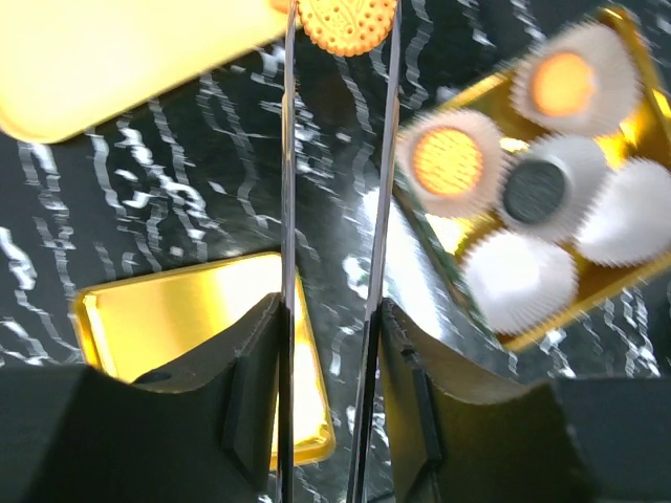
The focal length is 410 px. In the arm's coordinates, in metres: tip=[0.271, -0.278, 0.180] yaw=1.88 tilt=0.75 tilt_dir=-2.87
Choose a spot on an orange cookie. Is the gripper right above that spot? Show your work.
Orange cookie: at (364, 31)
Going straight down, the gripper lands at: (328, 253)
Offset right in the image ≈ 0.013 m
Offset up in the image ≈ 0.109 m
Image right, in the arm's axes = (cos(yaw), sin(yaw)) = (cos(1.88), sin(1.88)) = (-0.304, 0.953)
Image up, in the arm's axes = (-sin(yaw), cos(yaw)) = (-0.953, -0.304)
Move = offset right × image right + offset up × image up = 0.013 × (-0.304, 0.953) + 0.109 × (-0.953, -0.304) = (-0.108, -0.021) m
Goal = tip + move = (0.271, -0.278) + (-0.108, -0.021) = (0.163, -0.299) m
Length of the move = √((-0.108)² + (-0.021)²) = 0.110 m
Lined up (within 0.02 m)? 0.110 ≥ 0.02, so no
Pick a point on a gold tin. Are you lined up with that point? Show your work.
Gold tin: at (644, 135)
Going straight down, the gripper lands at: (328, 253)
Offset right in the image ≈ 0.219 m
Offset up in the image ≈ 0.088 m
Image right, in the arm's axes = (cos(yaw), sin(yaw)) = (cos(1.88), sin(1.88)) = (-0.304, 0.953)
Image up, in the arm's axes = (-sin(yaw), cos(yaw)) = (-0.953, -0.304)
Move = offset right × image right + offset up × image up = 0.219 × (-0.304, 0.953) + 0.088 × (-0.953, -0.304) = (-0.150, 0.182) m
Goal = tip + move = (0.271, -0.278) + (-0.150, 0.182) = (0.121, -0.096) m
Length of the move = √((-0.150)² + 0.182²) = 0.236 m
Lined up (within 0.02 m)? 0.236 ≥ 0.02, so no
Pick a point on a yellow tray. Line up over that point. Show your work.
Yellow tray: at (141, 322)
Going straight down, the gripper lands at: (328, 253)
Offset right in the image ≈ -0.149 m
Offset up in the image ≈ -0.056 m
Image right, in the arm's axes = (cos(yaw), sin(yaw)) = (cos(1.88), sin(1.88)) = (-0.304, 0.953)
Image up, in the arm's axes = (-sin(yaw), cos(yaw)) = (-0.953, -0.304)
Move = offset right × image right + offset up × image up = -0.149 × (-0.304, 0.953) + (-0.056) × (-0.953, -0.304) = (0.099, -0.125) m
Goal = tip + move = (0.271, -0.278) + (0.099, -0.125) = (0.370, -0.403) m
Length of the move = √(0.099² + (-0.125)²) = 0.159 m
Lined up before moving (within 0.02 m)? 0.159 ≥ 0.02, so no
